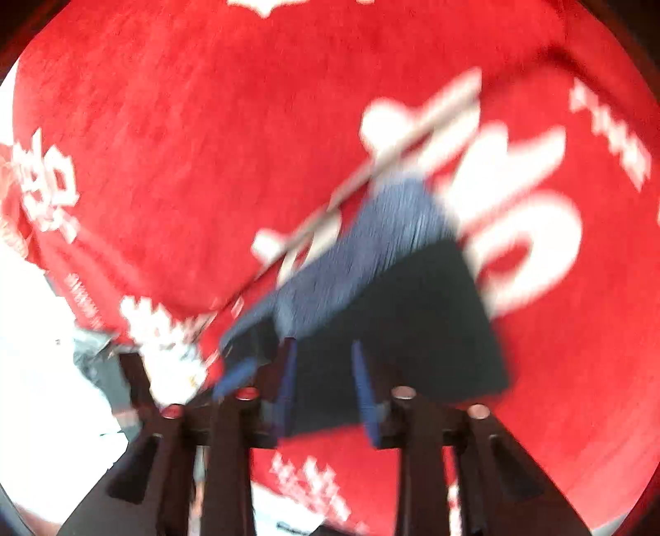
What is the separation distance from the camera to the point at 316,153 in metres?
0.207

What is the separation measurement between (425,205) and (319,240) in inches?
5.82

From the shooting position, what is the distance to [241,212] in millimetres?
274

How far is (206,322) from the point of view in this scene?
2.034ft

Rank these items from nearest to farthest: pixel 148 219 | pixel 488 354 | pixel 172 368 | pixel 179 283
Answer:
pixel 488 354 → pixel 148 219 → pixel 179 283 → pixel 172 368

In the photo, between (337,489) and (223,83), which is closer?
(223,83)

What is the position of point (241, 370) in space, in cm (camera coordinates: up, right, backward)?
(-9.8, -9.0, -25.8)

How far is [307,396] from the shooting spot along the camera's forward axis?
0.863ft

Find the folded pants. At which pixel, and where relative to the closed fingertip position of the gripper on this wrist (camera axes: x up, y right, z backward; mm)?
(413, 322), offset (7, 64, -46)

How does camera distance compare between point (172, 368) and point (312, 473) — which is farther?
point (172, 368)

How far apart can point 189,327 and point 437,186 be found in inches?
25.68

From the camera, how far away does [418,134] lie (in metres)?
0.182

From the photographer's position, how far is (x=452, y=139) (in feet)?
0.558

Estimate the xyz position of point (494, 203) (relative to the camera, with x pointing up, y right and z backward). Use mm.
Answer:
(56, 123, -148)

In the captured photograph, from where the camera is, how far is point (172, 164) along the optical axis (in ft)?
0.717

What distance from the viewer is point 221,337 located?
0.555 m

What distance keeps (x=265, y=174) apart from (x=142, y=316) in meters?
0.542

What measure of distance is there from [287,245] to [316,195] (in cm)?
8.9
